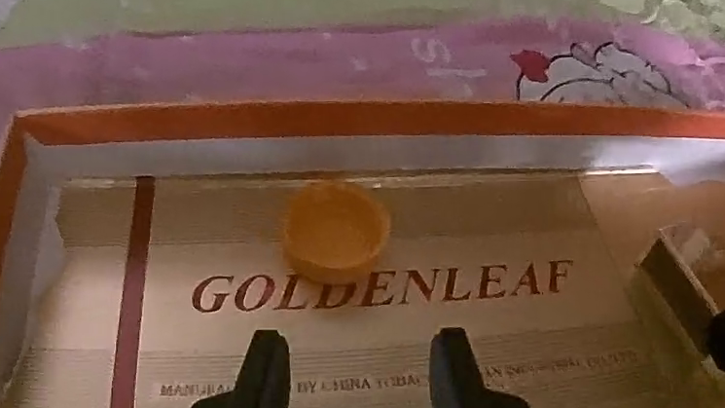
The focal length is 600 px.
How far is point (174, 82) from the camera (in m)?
0.214
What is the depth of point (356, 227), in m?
0.171
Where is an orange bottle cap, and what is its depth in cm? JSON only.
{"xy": [338, 231], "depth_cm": 17.0}
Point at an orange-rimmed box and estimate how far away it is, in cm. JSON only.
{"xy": [411, 122], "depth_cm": 17.9}
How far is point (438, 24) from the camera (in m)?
0.252
